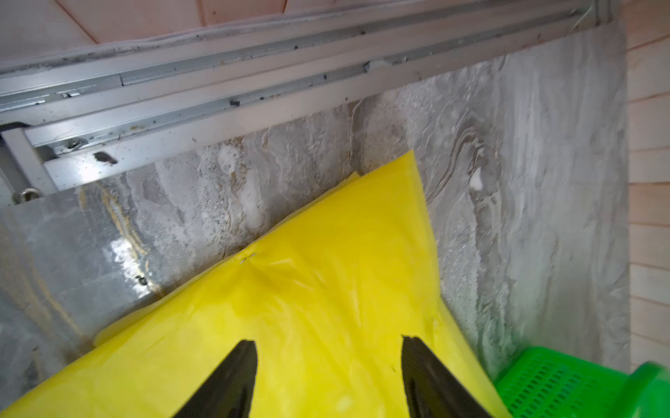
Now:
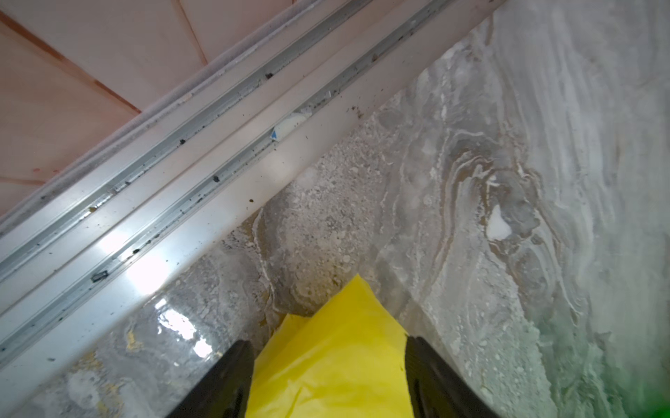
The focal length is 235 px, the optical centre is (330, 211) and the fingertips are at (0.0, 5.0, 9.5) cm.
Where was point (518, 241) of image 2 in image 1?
[484, 195]
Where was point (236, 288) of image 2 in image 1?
[332, 141]
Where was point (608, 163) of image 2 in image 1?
[539, 174]
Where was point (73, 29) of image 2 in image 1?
out of view
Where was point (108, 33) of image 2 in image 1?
out of view
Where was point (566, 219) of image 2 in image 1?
[511, 196]
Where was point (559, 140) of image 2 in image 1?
[519, 147]
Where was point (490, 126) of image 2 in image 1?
[488, 118]
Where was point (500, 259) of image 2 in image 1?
[472, 201]
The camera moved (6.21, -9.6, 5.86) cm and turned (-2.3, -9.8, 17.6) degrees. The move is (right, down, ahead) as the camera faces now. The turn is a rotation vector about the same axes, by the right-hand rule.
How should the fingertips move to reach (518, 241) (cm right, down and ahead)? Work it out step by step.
Same point in image 1: (484, 195)
Lens distortion: small
Corrected for the turn = (484, 195) rotated by (2.3, 9.8, -17.6) degrees = (534, 123)
Parallax in y = 123 − 241 = -118 px
Pixels from centre = 123 − 211 = -88 px
Depth = (focal length × move down − pixels from centre × move ahead) ÷ parallax = (235 × (-9.6) − (-88) × 5.86) ÷ (-118) = (-2256 − (-515.68)) ÷ (-118) = -1740.32 ÷ (-118) = 14.7 cm
Right of the camera = (x − centre x) × depth ÷ focal length = (518 − 330) × 14.7 ÷ 235 = 11.8 cm
Down from the camera = (y − centre y) × depth ÷ focal length = (241 − 211) × 14.7 ÷ 235 = 1.9 cm
From the fingertips = (right, down, depth) − fingertips = (11.8, 1.9, 14.7) − (0.0, 5.0, 9.5) = (11.8, -3.1, 5.2) cm
Would the fingertips close on that exact spot? no
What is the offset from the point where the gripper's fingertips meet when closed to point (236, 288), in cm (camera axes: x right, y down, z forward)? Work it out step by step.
Same point in image 1: (332, 141)
Lens distortion: small
Corrected for the turn = (332, 141) rotated by (2.3, 9.8, -17.6) degrees = (349, 127)
Parallax in y = 127 − 288 = -161 px
Pixels from centre = 127 − 211 = -84 px
Depth = (focal length × move down − pixels from centre × move ahead) ÷ parallax = (235 × (-9.6) − (-84) × 5.86) ÷ (-161) = (-2256 − (-492.24)) ÷ (-161) = -1763.76 ÷ (-161) = 11.0 cm
Right of the camera ≈ -4.4 cm
Down from the camera ≈ 3.4 cm
From the fingertips = (right, down, depth) − fingertips = (-4.4, 3.4, 11.0) − (0.0, 5.0, 9.5) = (-4.4, -1.6, 1.5) cm
Would the fingertips close on that exact spot? no
